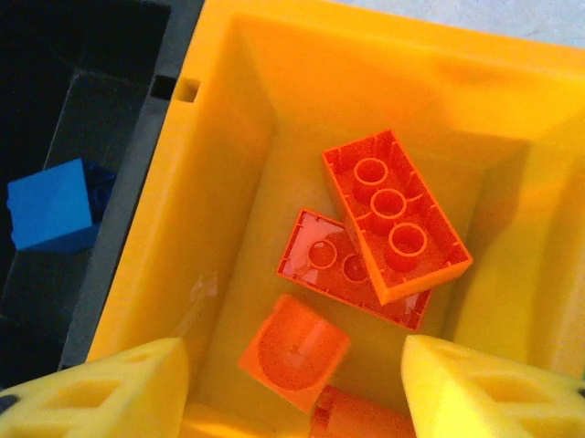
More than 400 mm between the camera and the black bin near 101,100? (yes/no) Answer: No
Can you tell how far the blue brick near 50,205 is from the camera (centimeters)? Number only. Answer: 15.7
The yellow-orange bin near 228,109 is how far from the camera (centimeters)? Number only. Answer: 11.6
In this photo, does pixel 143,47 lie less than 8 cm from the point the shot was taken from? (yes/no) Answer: No
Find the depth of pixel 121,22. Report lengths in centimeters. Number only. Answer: 12.9
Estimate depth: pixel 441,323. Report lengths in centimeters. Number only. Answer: 15.3
